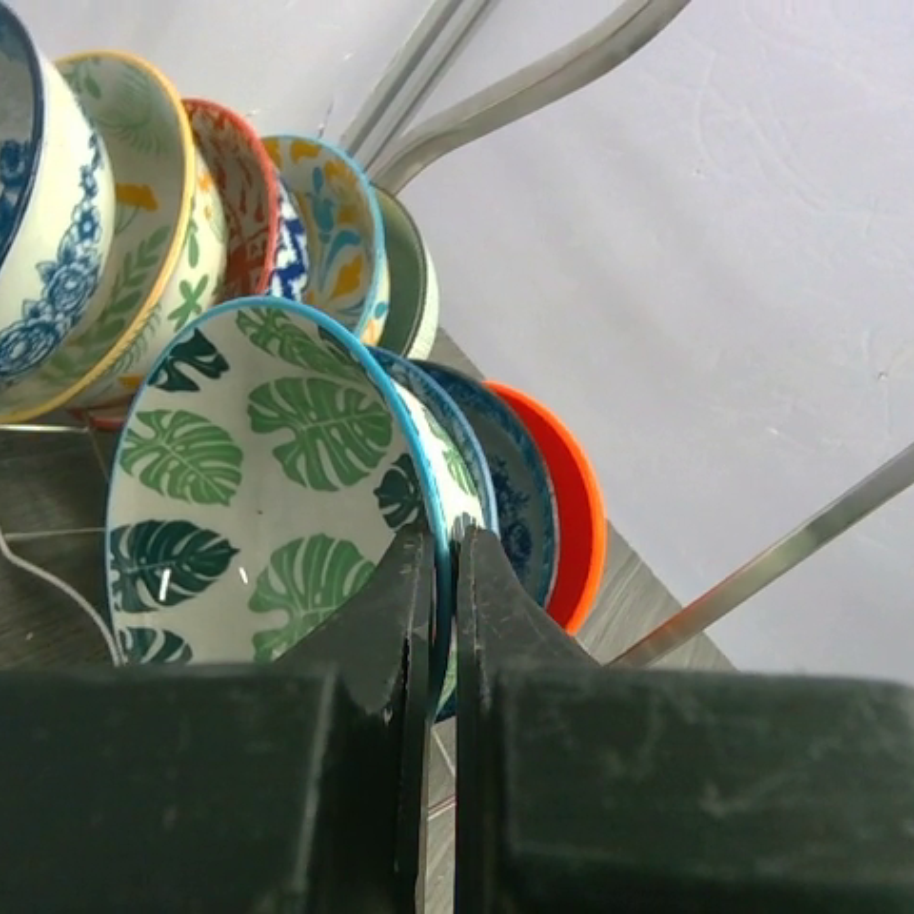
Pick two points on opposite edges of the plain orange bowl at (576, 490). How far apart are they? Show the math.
Actual size: about 7.4 cm
Edge pixels: (533, 398), (590, 614)
Size in the image = sqrt((590 - 533)^2 + (614 - 398)^2) = 223 px
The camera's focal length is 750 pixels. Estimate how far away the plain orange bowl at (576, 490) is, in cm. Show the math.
Distance from the camera = focal length * actual size / size in the image = 750 * 7.4 / 223 = 24.9 cm
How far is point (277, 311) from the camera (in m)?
0.16
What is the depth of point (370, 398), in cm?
17.0
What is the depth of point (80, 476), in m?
0.29
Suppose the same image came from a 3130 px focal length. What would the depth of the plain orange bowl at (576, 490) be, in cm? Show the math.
Distance from the camera = focal length * actual size / size in the image = 3130 * 7.4 / 223 = 103.9 cm
